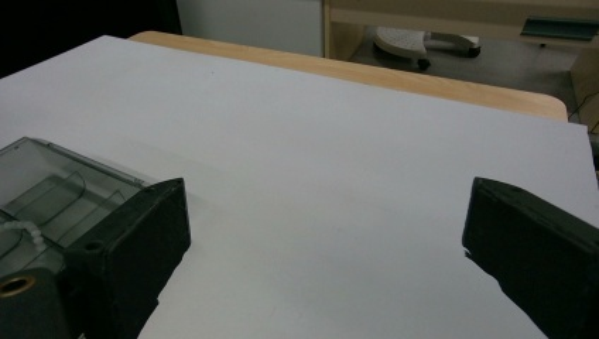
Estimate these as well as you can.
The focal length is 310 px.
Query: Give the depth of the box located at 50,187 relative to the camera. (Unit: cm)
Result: 30.9 centimetres
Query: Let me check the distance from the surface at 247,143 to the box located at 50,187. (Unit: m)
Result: 0.204 metres
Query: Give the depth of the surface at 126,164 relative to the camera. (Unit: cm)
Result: 32.8 centimetres
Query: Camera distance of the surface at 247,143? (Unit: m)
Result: 0.340 metres
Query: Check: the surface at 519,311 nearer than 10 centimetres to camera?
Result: Nope
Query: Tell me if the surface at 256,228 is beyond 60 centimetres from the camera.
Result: Nope
